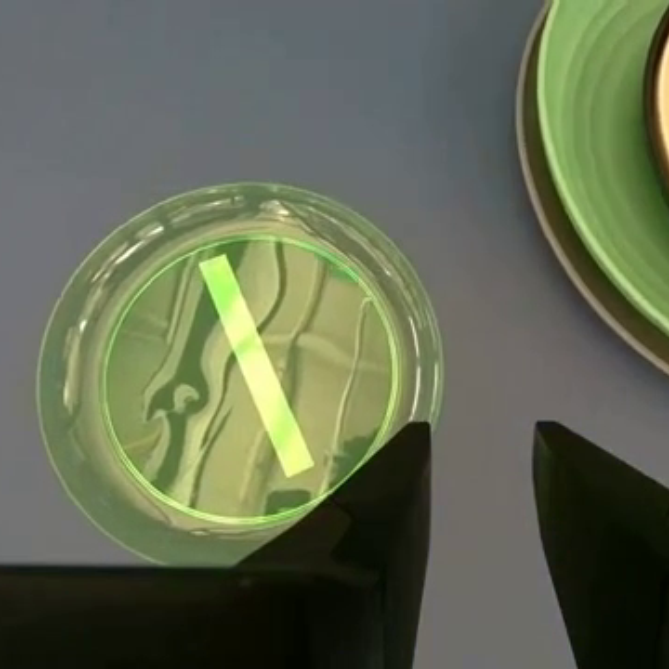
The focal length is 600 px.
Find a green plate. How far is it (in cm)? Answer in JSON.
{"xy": [240, 368], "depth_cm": 24.6}
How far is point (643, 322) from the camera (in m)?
0.24
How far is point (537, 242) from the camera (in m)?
0.27
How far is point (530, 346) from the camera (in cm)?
25.7
